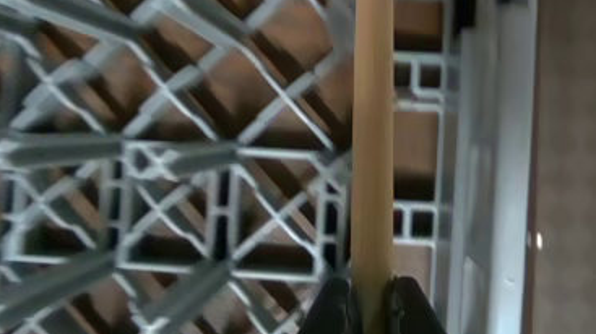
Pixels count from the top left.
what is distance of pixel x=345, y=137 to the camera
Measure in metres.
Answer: about 0.245 m
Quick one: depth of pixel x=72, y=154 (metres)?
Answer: about 0.226 m
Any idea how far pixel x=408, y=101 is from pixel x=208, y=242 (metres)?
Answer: about 0.110 m
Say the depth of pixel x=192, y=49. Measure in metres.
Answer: about 0.254 m
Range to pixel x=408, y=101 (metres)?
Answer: about 0.232 m
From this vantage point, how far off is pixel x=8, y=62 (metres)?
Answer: about 0.258 m
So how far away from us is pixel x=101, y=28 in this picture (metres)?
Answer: about 0.225 m
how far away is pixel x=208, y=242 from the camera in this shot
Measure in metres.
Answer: about 0.249 m
